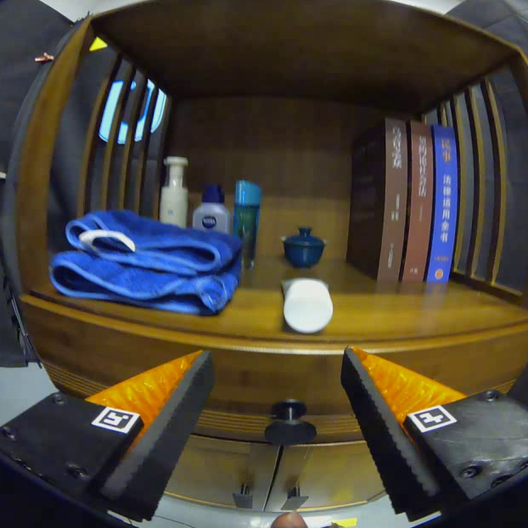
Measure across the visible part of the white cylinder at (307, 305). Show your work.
Real size ≈ 3.6 cm
Endpoints: (283, 305), (333, 305)
Apparent size = 333 - 283 = 50 px
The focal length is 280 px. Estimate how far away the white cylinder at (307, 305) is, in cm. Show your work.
Depth = focal length · real size / apparent size = 280 · 3.6 / 50 = 20.2 cm
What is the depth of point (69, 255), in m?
0.200
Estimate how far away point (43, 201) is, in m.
0.204
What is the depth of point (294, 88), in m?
0.447
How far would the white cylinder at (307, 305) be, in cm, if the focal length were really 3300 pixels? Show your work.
Depth = focal length · real size / apparent size = 3300 · 3.6 / 50 = 237.6 cm
